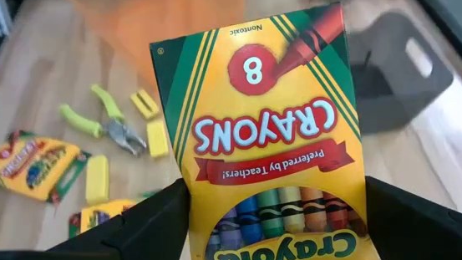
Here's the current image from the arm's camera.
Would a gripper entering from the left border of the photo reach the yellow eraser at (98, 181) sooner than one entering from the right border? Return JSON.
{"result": "yes"}
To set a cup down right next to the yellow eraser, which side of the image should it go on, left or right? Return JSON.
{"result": "left"}
